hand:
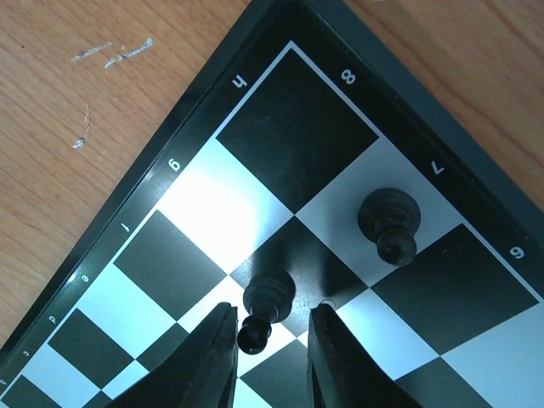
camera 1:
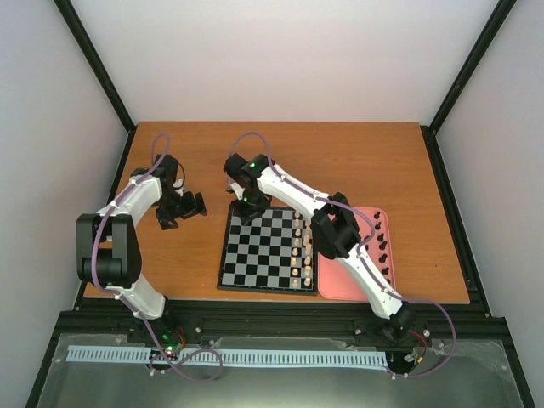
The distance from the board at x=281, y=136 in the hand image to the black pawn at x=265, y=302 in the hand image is 5 centimetres.
